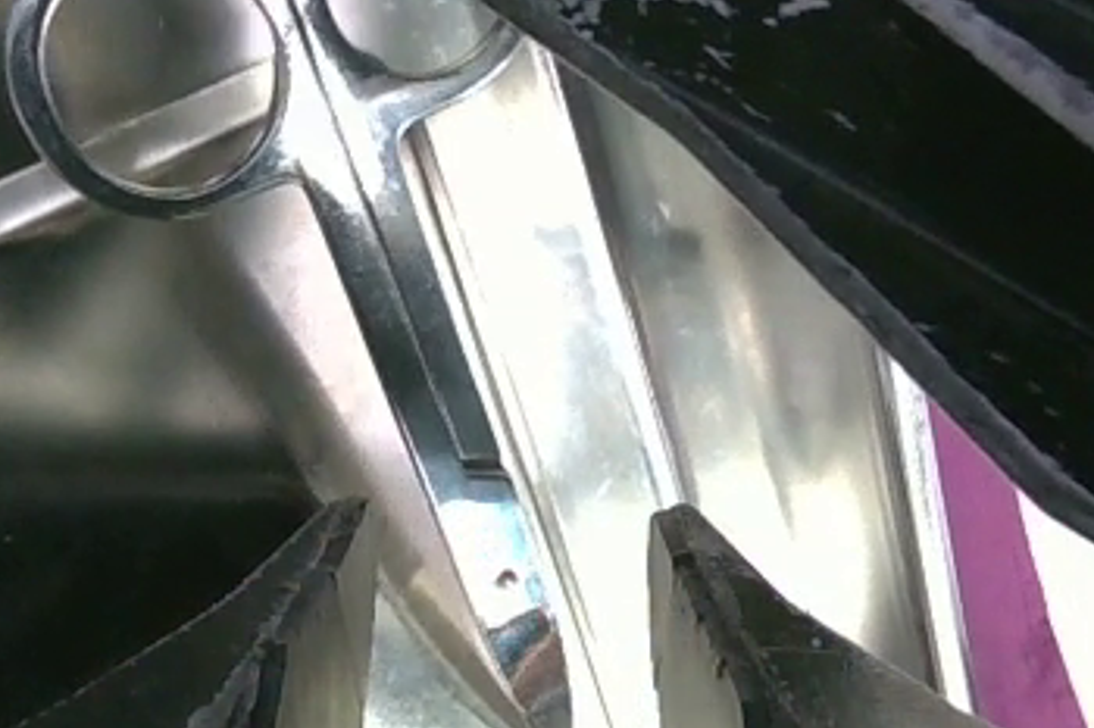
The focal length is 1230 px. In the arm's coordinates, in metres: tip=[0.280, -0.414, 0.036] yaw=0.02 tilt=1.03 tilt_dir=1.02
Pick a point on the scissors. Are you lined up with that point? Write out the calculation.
Scissors: at (345, 110)
Spot straight below the gripper: (426, 518)
Error right in the image ~ -0.014 m
Error up in the image ~ 0.051 m
Image right, in the arm's axes = (cos(yaw), sin(yaw)) = (cos(0.02), sin(0.02)) = (1.000, 0.020)
Image up, in the arm's axes = (-sin(yaw), cos(yaw)) = (-0.020, 1.000)
Move = error right * image right + error up * image up = -0.014 * (1.000, 0.020) + 0.051 * (-0.020, 1.000) = (-0.015, 0.051) m
Target = tip + move = (0.280, -0.414) + (-0.015, 0.051) = (0.265, -0.363) m
Length of the move = sqrt((-0.015)**2 + 0.051**2) = 0.053 m
Lined up (within 0.02 m)? 0.053 >= 0.02, so no
